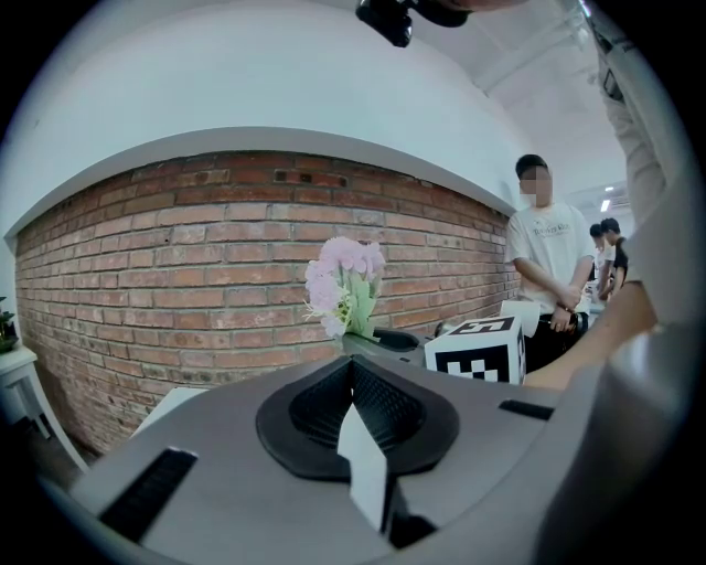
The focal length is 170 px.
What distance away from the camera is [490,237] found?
782 mm

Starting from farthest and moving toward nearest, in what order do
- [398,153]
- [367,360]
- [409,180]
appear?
[409,180] → [398,153] → [367,360]

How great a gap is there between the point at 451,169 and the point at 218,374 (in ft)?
3.25

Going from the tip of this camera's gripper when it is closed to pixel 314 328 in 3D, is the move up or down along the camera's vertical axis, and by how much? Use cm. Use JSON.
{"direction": "down", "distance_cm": 8.8}

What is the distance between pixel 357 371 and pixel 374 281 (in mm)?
124

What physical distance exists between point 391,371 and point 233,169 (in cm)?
60.5

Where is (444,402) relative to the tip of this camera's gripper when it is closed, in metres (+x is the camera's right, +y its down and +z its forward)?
(0.029, -0.004, -0.057)

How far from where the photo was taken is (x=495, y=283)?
801 millimetres

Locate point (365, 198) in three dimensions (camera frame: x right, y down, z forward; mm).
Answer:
(48, -268, 517)

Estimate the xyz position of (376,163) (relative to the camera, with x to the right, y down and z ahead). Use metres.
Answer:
(0.083, -0.373, 0.472)

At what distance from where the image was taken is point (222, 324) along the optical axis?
377 millimetres

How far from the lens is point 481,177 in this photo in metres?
0.53

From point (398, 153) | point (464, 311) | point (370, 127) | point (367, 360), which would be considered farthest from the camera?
point (464, 311)

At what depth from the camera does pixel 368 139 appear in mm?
363

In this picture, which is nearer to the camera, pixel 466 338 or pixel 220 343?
pixel 466 338

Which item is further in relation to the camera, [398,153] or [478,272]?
[478,272]

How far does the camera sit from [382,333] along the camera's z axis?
22.5cm

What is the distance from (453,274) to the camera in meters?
0.66

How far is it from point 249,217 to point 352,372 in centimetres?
47.3

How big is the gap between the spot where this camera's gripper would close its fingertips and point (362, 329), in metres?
0.09

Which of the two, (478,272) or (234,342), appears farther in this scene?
(478,272)

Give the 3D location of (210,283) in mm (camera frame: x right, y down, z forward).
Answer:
(-378, 10, 369)

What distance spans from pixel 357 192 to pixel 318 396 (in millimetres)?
556

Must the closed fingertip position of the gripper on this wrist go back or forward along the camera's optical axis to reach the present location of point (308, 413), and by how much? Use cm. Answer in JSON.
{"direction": "back", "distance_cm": 4.6}

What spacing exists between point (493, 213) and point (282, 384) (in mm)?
1266

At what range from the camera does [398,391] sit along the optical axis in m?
0.07

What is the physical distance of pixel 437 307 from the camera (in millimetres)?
622
